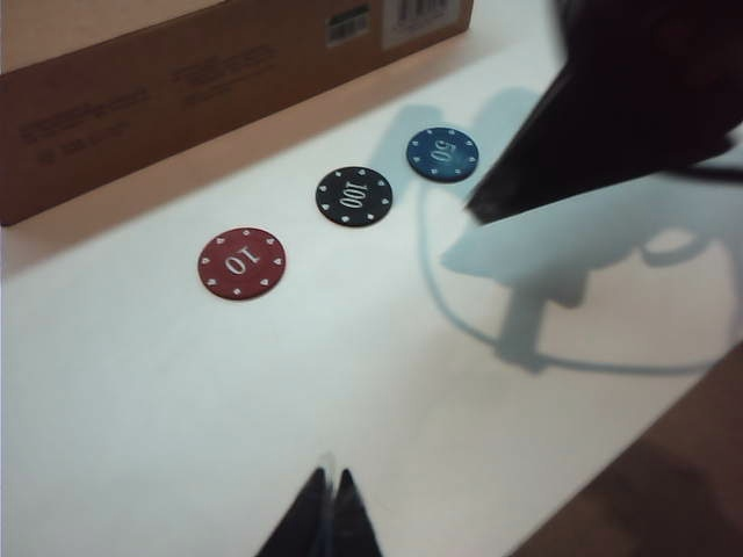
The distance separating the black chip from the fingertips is 186 millimetres.
